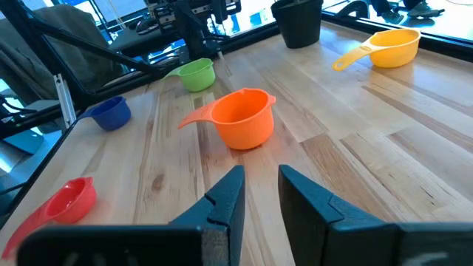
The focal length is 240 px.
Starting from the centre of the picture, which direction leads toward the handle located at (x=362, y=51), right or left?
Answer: Right.
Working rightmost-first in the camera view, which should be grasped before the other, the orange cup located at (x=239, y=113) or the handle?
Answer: The handle.
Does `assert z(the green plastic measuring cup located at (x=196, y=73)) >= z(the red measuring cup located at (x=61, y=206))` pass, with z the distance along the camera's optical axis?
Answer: Yes.
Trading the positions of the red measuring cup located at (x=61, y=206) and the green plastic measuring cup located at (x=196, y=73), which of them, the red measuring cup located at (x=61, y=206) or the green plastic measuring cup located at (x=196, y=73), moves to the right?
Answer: The red measuring cup.
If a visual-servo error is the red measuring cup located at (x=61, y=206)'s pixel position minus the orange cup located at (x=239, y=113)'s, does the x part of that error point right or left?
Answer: Left.
